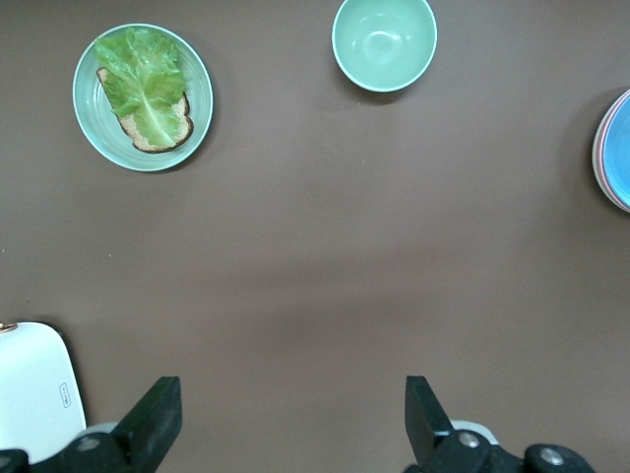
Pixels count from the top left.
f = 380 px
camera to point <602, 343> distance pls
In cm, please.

59.3 cm

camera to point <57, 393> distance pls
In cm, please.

57.1 cm

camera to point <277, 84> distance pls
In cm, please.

54.5 cm

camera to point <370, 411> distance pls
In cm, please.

62.0 cm

